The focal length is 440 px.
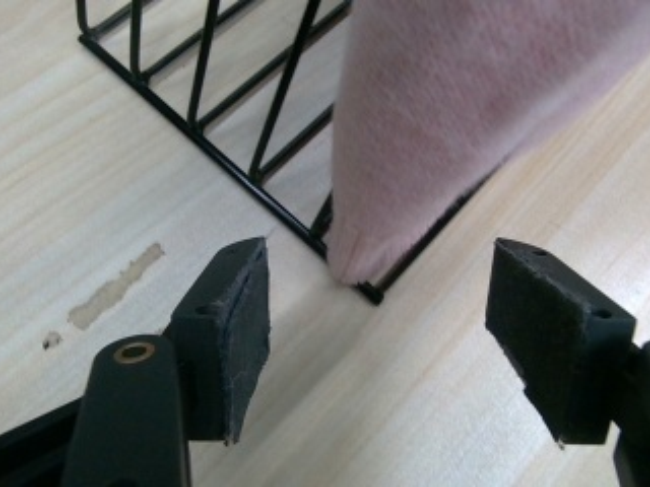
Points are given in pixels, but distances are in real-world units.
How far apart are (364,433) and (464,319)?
0.055 m

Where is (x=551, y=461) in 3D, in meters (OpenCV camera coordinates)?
(0.079, 0.077, 0.150)

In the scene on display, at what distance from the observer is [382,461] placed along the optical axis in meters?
0.148

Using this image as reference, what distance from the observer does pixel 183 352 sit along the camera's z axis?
0.232ft

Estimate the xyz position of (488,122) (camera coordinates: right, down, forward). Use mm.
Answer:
(29, -21, 77)

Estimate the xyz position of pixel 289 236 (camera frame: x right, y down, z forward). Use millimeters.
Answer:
(-13, -3, 168)

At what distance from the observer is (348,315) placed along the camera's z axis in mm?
161

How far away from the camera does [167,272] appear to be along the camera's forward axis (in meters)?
0.161

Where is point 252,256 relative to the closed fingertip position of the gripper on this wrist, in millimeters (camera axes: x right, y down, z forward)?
(-29, -5, -20)

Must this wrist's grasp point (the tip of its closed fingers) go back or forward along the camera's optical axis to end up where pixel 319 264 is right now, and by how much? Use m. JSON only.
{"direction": "forward", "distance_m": 0.053}

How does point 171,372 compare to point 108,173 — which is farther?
point 108,173

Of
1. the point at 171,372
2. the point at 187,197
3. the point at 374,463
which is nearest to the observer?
the point at 171,372

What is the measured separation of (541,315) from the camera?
0.082 metres

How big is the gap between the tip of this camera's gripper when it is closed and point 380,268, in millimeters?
48

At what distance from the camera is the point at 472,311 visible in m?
0.164

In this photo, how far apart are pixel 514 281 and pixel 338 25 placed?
153mm

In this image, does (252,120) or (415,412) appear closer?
(415,412)

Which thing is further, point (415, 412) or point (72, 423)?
point (415, 412)

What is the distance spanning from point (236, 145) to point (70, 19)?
3.68 inches

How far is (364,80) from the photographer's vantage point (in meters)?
0.085

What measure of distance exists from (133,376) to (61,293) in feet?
0.380

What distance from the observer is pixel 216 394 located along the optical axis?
0.237ft

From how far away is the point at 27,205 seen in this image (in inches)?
6.53

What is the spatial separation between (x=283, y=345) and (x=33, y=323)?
0.086 metres

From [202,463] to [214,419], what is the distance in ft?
0.285

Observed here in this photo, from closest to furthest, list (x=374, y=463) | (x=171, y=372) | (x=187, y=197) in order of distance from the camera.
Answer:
(x=171, y=372), (x=374, y=463), (x=187, y=197)

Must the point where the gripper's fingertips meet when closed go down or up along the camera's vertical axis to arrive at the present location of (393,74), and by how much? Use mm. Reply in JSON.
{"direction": "up", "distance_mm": 38}
